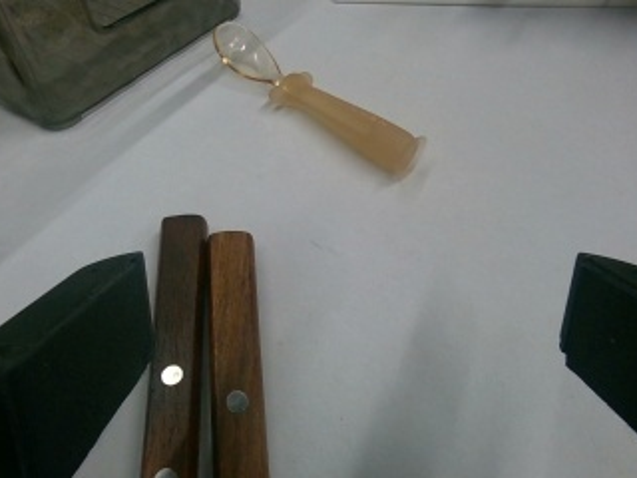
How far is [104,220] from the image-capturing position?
6.49 inches

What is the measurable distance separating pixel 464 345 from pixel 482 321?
13mm

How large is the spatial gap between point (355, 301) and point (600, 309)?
0.282 feet

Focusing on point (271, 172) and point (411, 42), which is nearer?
point (271, 172)

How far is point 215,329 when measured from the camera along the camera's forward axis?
0.425 ft

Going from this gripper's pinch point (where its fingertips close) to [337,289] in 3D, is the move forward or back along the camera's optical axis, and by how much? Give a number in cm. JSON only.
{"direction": "forward", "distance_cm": 4.2}

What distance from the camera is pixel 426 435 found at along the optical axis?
12.7cm

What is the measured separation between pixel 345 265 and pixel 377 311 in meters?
0.02

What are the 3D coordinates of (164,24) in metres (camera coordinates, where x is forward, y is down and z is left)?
(0.220, -0.110, 0.079)

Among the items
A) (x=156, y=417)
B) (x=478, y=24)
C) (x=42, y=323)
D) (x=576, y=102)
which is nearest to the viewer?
(x=42, y=323)

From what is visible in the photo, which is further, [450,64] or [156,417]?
[450,64]

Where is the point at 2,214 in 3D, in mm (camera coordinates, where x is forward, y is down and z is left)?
(162, -9, 120)

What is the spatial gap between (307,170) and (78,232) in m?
0.10

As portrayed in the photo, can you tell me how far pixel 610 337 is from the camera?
0.241 ft

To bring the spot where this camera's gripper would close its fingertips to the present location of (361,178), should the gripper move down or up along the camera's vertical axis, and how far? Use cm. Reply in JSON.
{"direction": "up", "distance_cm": 3.4}

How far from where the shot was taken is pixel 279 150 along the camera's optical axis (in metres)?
0.20

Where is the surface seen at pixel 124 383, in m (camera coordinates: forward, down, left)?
(0.079, 0.027, 0.036)

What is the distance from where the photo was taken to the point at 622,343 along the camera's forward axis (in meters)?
0.07

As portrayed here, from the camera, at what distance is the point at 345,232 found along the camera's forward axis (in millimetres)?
172

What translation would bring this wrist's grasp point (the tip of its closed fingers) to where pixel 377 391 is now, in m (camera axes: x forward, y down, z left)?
(0.020, 0.040, -0.009)

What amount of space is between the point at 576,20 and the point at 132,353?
1.222 feet

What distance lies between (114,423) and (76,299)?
0.07m

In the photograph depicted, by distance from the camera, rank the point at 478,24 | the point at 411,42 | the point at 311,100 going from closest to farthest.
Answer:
the point at 311,100 → the point at 411,42 → the point at 478,24

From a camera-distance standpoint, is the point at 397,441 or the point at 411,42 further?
the point at 411,42

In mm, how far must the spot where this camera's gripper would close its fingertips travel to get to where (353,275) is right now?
46

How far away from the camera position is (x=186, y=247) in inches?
5.80

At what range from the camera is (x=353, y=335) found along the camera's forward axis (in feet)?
0.47
